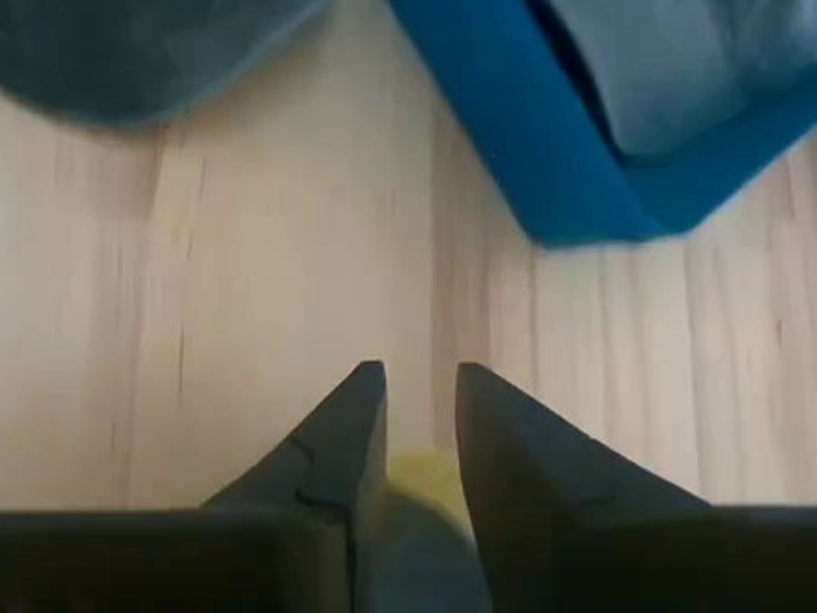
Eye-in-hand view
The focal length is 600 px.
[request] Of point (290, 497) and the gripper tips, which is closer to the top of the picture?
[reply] The gripper tips are closer to the top edge than point (290, 497).
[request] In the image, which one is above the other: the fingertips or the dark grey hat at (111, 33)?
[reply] In the image, the dark grey hat at (111, 33) is above the fingertips.
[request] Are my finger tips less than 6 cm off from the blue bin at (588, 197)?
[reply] no
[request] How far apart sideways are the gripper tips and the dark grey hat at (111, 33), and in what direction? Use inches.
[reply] Maybe 3.6 in to the left.
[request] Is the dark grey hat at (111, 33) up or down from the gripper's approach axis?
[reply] Move the gripper up.
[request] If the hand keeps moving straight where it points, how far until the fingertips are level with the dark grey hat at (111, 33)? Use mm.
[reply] About 107 mm along the axis.
